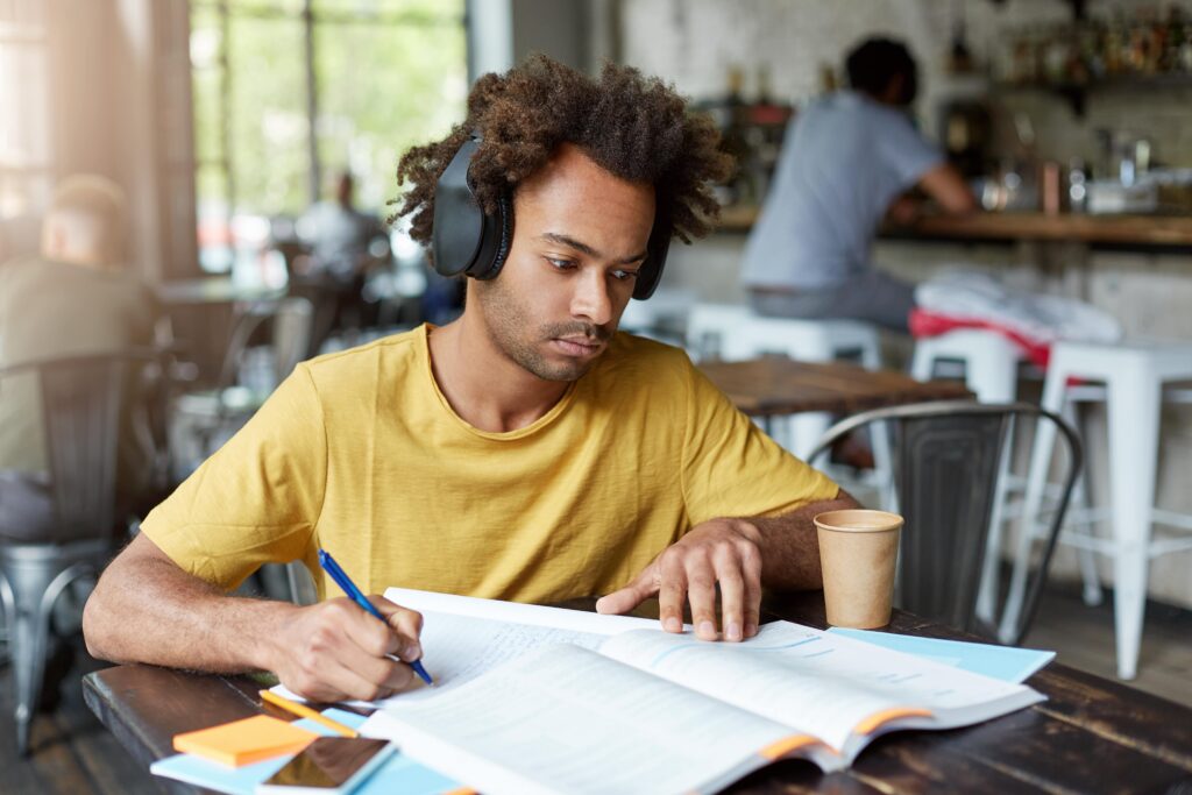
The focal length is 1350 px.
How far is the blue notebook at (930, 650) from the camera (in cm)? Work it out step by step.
Edge pixels: (828, 631), (1054, 658)
Actual size across the line of sight: about 19.5 cm
Size in pixels = sqrt((1054 - 828)^2 + (658 - 631)^2) = 228 px
Depth = focal length * actual size / size in pixels = 1350 * 19.5 / 228 = 115.5 cm
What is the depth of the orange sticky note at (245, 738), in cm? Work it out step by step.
Edge pixels: (173, 745), (318, 734)
Actual size across the line of sight: about 10.7 cm
Size in pixels = sqrt((318 - 173)^2 + (745 - 734)^2) = 145 px
Depth = focal length * actual size / size in pixels = 1350 * 10.7 / 145 = 99.6 cm
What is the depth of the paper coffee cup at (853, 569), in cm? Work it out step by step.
Edge pixels: (858, 508), (858, 629)
Actual size across the line of sight: about 11.3 cm
Size in pixels = 629 - 508 = 121 px
Depth = focal length * actual size / size in pixels = 1350 * 11.3 / 121 = 126.1 cm
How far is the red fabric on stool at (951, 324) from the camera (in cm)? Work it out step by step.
Edge pixels: (909, 319), (1050, 351)
Actual size across the line of sight: about 38.1 cm
Size in pixels = sqrt((1050 - 909)^2 + (351 - 319)^2) = 145 px
Depth = focal length * actual size / size in pixels = 1350 * 38.1 / 145 = 354.7 cm
